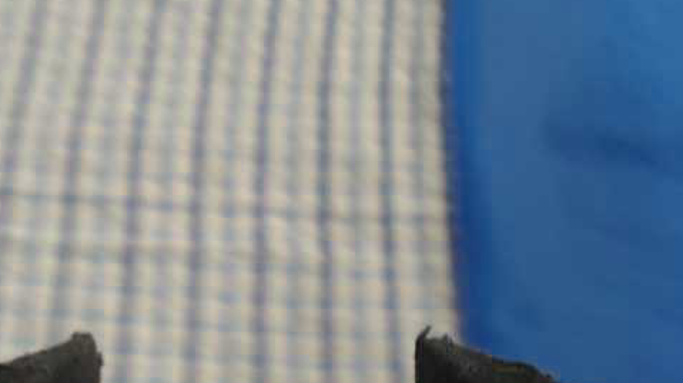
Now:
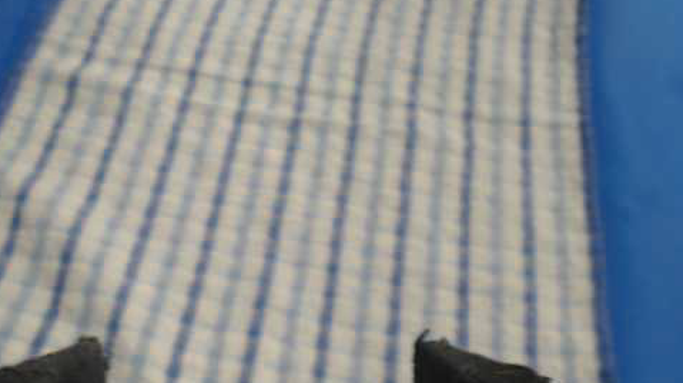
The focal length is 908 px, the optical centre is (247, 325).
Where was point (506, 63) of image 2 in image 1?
[362, 131]
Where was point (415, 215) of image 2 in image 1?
[273, 365]
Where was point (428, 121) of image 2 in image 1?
[279, 231]
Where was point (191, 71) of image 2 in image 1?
[2, 191]
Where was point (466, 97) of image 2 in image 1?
[320, 189]
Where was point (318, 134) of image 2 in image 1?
[157, 265]
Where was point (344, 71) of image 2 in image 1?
[179, 170]
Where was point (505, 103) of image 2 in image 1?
[364, 192]
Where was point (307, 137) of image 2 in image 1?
[144, 271]
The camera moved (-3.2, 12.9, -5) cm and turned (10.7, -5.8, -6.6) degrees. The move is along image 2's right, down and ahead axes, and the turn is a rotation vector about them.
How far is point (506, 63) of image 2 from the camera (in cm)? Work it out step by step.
Match in image 1: (362, 131)
Lens distortion: small
With the camera's turn undone = (362, 131) rotated by (-10.7, 5.8, 6.6) degrees = (466, 321)
Parallax in y = 321 - 63 = 258 px
Pixels from centre = 321 - 325 = -4 px
Depth = (focal length × move down - pixels from centre × move ahead) / parallax = (908 × 12.9 - (-4) × (-5)) / 258 = (11713.2 - 20) / 258 = 11693.2 / 258 = 45.3 cm
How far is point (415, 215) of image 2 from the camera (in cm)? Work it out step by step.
Match in image 1: (273, 365)
Lens distortion: small
With the camera's turn undone = (273, 365) rotated by (-10.7, 5.8, 6.6) degrees = (353, 547)
Parallax in y = 547 - 215 = 332 px
Pixels from centre = 547 - 325 = 222 px
Depth = (focal length × move down - pixels from centre × move ahead) / parallax = (908 × 12.9 - 222 × (-5)) / 332 = (11713.2 - (-1110)) / 332 = 12823.2 / 332 = 38.6 cm
